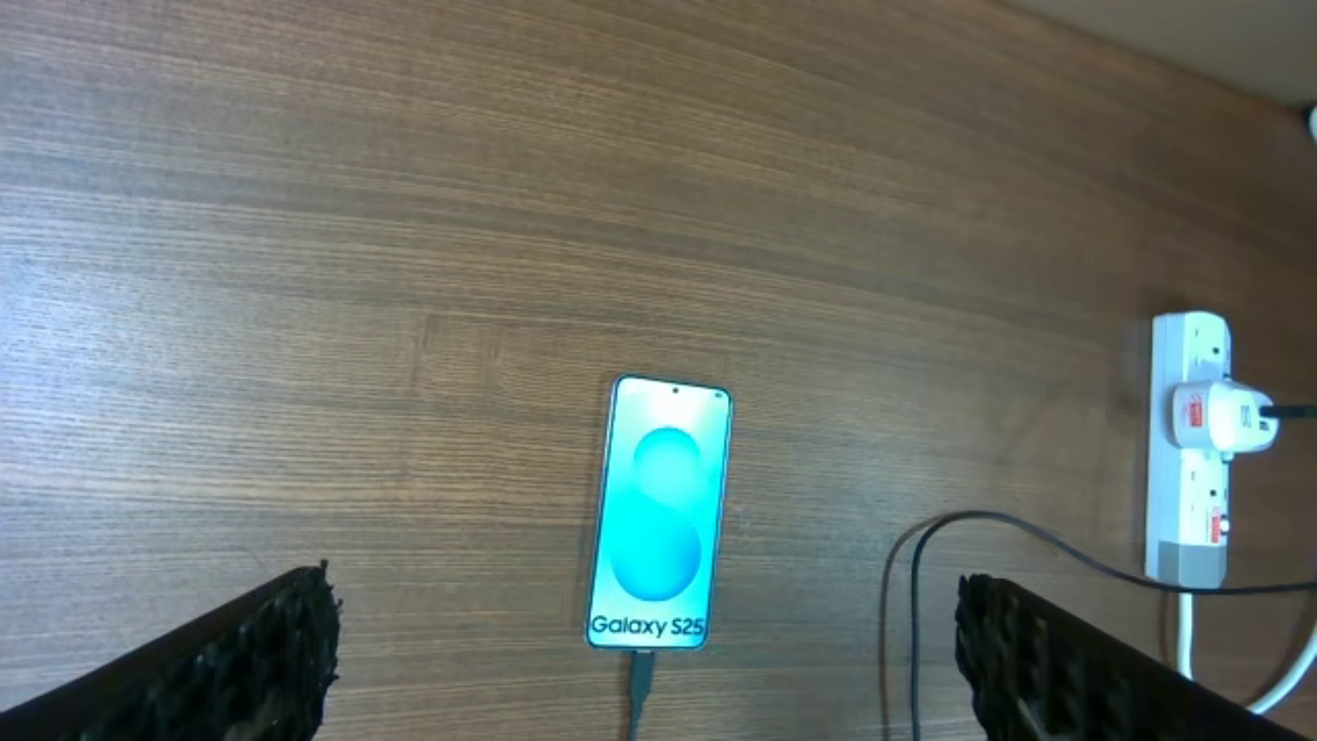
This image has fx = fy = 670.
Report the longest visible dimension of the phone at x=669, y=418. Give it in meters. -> 0.144 m
